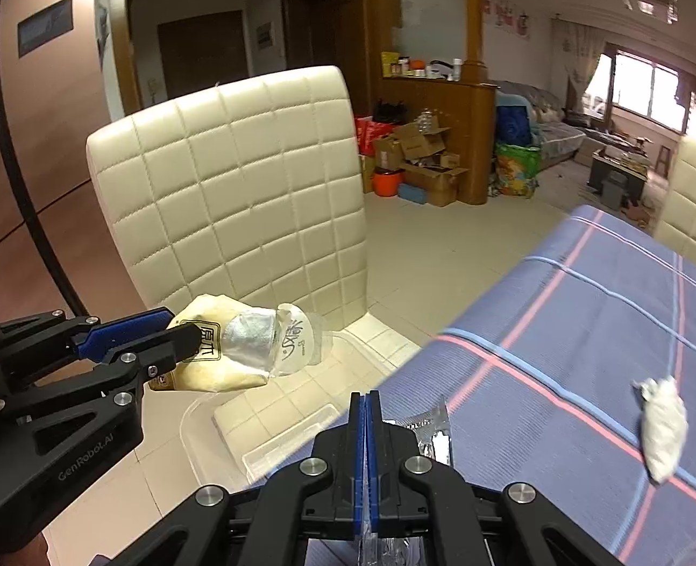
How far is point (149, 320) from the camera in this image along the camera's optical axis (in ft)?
0.492

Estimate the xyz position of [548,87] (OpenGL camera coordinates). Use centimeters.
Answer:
(321.1, 334.8, -402.6)

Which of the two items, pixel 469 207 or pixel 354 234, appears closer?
pixel 354 234

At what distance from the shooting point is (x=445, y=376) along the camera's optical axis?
0.215m

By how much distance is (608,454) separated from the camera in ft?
0.470

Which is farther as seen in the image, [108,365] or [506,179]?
[506,179]

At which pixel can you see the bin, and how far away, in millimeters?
(201, 436), 368 millimeters

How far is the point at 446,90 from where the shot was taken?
1.884 meters

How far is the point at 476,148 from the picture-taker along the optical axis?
1.968 meters

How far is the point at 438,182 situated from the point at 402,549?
220.8cm

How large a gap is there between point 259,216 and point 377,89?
2312 millimetres

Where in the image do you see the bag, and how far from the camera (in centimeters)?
[234, 349], 16.3 centimeters

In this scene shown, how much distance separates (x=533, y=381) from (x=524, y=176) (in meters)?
2.524

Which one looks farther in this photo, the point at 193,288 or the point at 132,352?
the point at 193,288

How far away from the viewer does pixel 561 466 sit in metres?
0.147

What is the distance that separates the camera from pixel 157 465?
0.857 meters

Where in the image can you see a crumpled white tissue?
(661, 425)

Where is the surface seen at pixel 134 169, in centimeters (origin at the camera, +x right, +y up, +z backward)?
(-25.8, 14.4, -32.5)

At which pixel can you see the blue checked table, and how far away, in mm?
(551,409), 180 mm

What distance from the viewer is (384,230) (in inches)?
76.85

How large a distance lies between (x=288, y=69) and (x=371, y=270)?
2697 millimetres
